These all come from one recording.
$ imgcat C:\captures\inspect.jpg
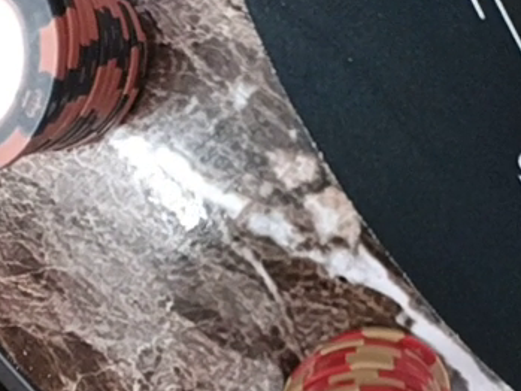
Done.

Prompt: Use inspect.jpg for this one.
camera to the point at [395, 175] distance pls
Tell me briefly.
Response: About 0.107 m from the camera.

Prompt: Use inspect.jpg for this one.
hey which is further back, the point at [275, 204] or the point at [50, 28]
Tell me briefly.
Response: the point at [275, 204]

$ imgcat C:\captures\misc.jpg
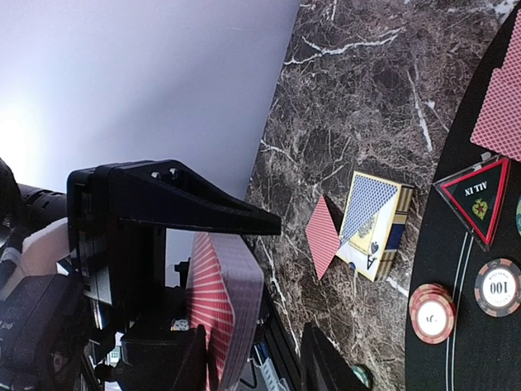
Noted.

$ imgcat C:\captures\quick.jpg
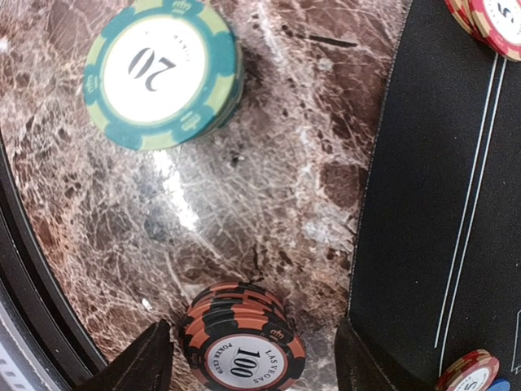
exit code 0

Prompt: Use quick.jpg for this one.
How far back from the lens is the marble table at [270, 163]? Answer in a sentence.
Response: It's 0.090 m away.

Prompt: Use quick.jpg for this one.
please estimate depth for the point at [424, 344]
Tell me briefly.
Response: About 0.098 m from the camera.

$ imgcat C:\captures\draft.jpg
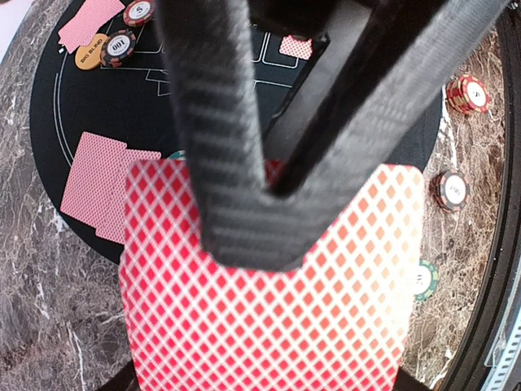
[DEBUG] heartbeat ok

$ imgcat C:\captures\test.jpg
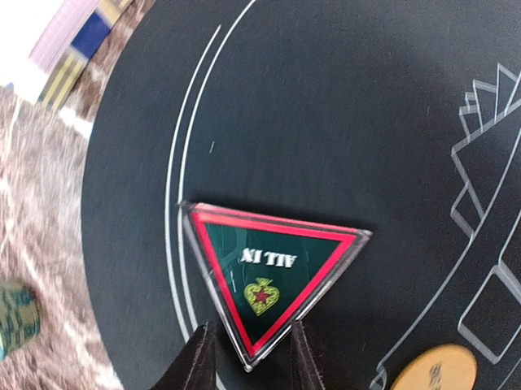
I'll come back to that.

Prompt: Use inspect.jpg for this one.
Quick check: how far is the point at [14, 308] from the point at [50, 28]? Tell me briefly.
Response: Looks like 0.085 m.

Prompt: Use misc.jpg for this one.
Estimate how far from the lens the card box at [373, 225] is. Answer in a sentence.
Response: I'd say 0.241 m.

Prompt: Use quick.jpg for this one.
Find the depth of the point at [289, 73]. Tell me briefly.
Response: About 0.085 m.

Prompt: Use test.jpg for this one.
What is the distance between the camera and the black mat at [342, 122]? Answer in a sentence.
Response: The camera is 0.104 m from the black mat at [342, 122].

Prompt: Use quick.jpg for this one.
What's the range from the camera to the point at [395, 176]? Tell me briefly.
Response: Estimated at 0.087 m.

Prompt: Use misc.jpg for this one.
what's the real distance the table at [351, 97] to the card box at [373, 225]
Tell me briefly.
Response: Somewhere around 0.160 m.

